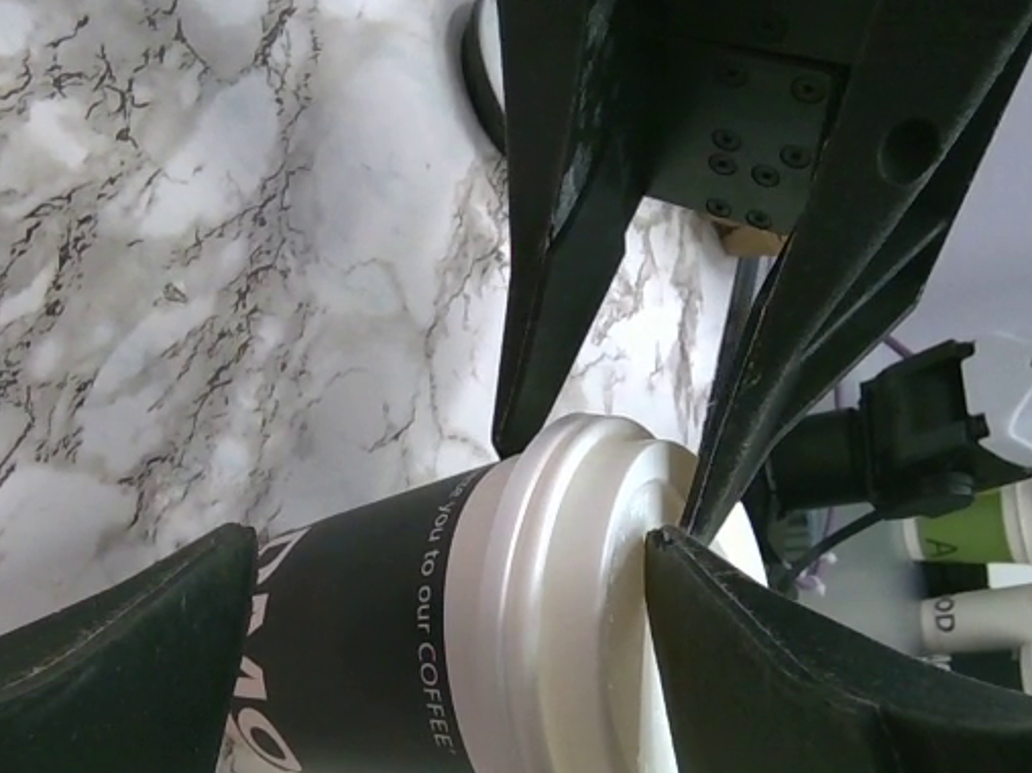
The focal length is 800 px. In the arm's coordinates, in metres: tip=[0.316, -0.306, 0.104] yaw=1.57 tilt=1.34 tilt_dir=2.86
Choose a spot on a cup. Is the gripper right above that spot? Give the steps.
Cup: pixel (448, 656)
Where the gripper would land: (445, 547)
Error right in the picture ~ -0.007 m
Error up in the picture ~ -0.020 m
Picture right, in the arm's axes = (cos(yaw), sin(yaw)) = (cos(1.57), sin(1.57)) = (0.001, 1.000)
Picture up, in the arm's axes = (-sin(yaw), cos(yaw)) = (-1.000, 0.001)
Move = error right * picture right + error up * picture up = -0.007 * (0.001, 1.000) + (-0.020) * (-1.000, 0.001) = (0.020, -0.007) m
Goal = tip + move = (0.316, -0.306) + (0.020, -0.007) = (0.336, -0.313) m
Length of the move = sqrt(0.020**2 + (-0.007)**2) = 0.021 m
Lined up (within 0.02 m)? 0.021 >= 0.02, so no
